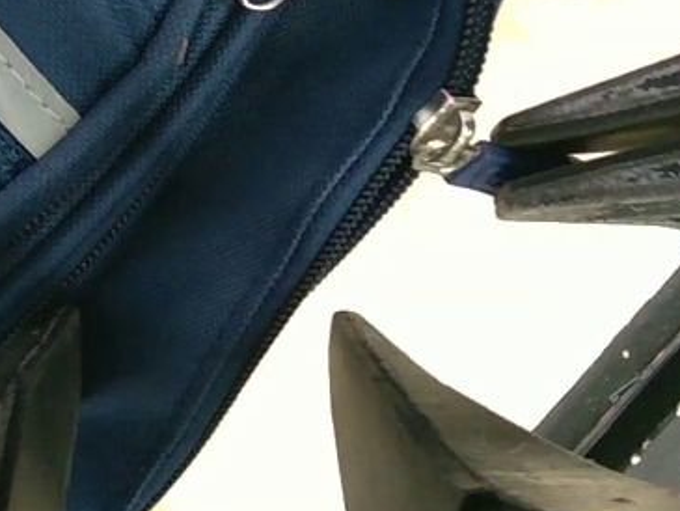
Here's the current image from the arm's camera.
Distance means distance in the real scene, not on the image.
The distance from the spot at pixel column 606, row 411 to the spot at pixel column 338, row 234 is 17.8 cm.
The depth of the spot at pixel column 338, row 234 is 13.9 cm.
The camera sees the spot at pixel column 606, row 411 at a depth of 28.5 cm.
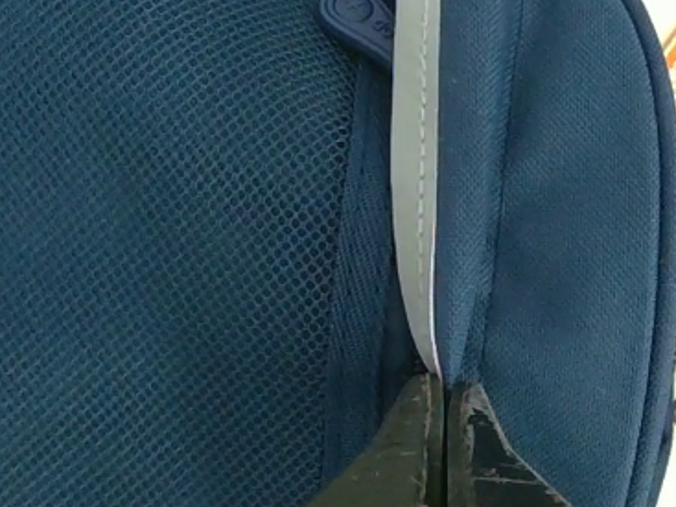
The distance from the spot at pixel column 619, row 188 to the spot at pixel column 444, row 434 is 8.2 cm.
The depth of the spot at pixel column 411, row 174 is 16.0 cm.
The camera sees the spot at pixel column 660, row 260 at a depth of 16.9 cm.
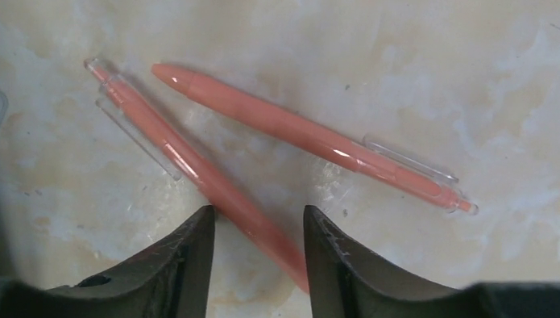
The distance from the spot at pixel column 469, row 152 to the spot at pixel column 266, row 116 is 9.1 cm.
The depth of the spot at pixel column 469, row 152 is 15.6 cm.
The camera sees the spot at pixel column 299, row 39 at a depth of 14.2 cm.
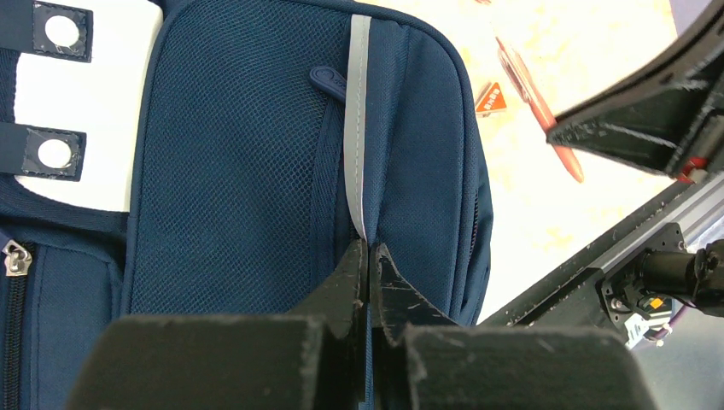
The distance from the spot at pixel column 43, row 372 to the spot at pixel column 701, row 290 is 59.4 cm.
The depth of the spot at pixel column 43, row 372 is 17.3 cm.
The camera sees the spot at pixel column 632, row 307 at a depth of 49.5 cm.
